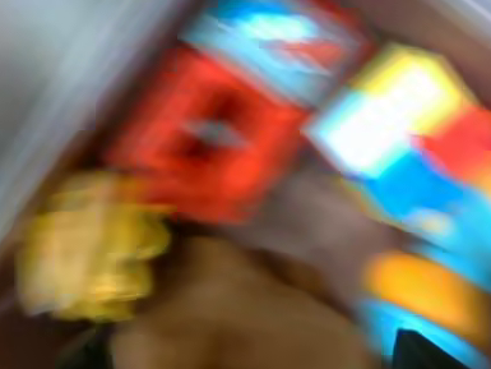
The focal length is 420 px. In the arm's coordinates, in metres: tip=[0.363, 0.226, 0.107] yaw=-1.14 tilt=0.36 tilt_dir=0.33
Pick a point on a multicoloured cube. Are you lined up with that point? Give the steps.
Multicoloured cube: at (399, 107)
Where the gripper would land: (247, 247)
Gap right in the picture ≈ 0.055 m
Gap up in the picture ≈ 0.063 m
Picture right, in the arm's axes = (cos(yaw), sin(yaw)) = (cos(-1.14), sin(-1.14)) = (0.418, -0.909)
Picture up, in the arm's axes = (-sin(yaw), cos(yaw)) = (0.909, 0.418)
Move = gap right × picture right + gap up × picture up = 0.055 × (0.418, -0.909) + 0.063 × (0.909, 0.418) = (0.080, -0.024) m
New position = tip + move = (0.363, 0.226) + (0.080, -0.024) = (0.443, 0.202) m
Distance to move = √(0.080² + (-0.024)²) = 0.084 m
Lined up (within 0.02 m)? 0.084 ≥ 0.02, so no
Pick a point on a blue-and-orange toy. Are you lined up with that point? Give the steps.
Blue-and-orange toy: at (450, 267)
Where the gripper would land: (247, 247)
Gap right in the picture ≈ 0.082 m
Gap up in the picture ≈ 0.001 m
Picture right, in the arm's axes = (cos(yaw), sin(yaw)) = (cos(-1.14), sin(-1.14)) = (0.418, -0.909)
Picture up, in the arm's axes = (-sin(yaw), cos(yaw)) = (0.909, 0.418)
Move = gap right × picture right + gap up × picture up = 0.082 × (0.418, -0.909) + 0.001 × (0.909, 0.418) = (0.035, -0.074) m
New position = tip + move = (0.363, 0.226) + (0.035, -0.074) = (0.398, 0.152) m
Distance to move = √(0.035² + (-0.074)²) = 0.082 m
Lined up (within 0.02 m)? 0.082 ≥ 0.02, so no
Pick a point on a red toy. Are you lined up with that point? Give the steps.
Red toy: at (214, 133)
Where the gripper would land: (247, 247)
Gap right in the picture ≈ -0.013 m
Gap up in the picture ≈ 0.053 m
Picture right, in the arm's axes = (cos(yaw), sin(yaw)) = (cos(-1.14), sin(-1.14)) = (0.418, -0.909)
Picture up, in the arm's axes = (-sin(yaw), cos(yaw)) = (0.909, 0.418)
Move = gap right × picture right + gap up × picture up = -0.013 × (0.418, -0.909) + 0.053 × (0.909, 0.418) = (0.043, 0.034) m
New position = tip + move = (0.363, 0.226) + (0.043, 0.034) = (0.406, 0.260) m
Distance to move = √(0.043² + 0.034²) = 0.055 m
Lined up (within 0.02 m)? 0.055 ≥ 0.02, so no
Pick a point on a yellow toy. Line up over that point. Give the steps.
Yellow toy: at (93, 248)
Where the gripper would land: (247, 247)
Gap right in the picture ≈ -0.055 m
Gap up in the picture ≈ 0.012 m
Picture right, in the arm's axes = (cos(yaw), sin(yaw)) = (cos(-1.14), sin(-1.14)) = (0.418, -0.909)
Picture up, in the arm's axes = (-sin(yaw), cos(yaw)) = (0.909, 0.418)
Move = gap right × picture right + gap up × picture up = -0.055 × (0.418, -0.909) + 0.012 × (0.909, 0.418) = (-0.012, 0.055) m
New position = tip + move = (0.363, 0.226) + (-0.012, 0.055) = (0.351, 0.281) m
Distance to move = √((-0.012)² + 0.055²) = 0.056 m
Lined up to begin with (within 0.02 m)? 0.056 ≥ 0.02, so no
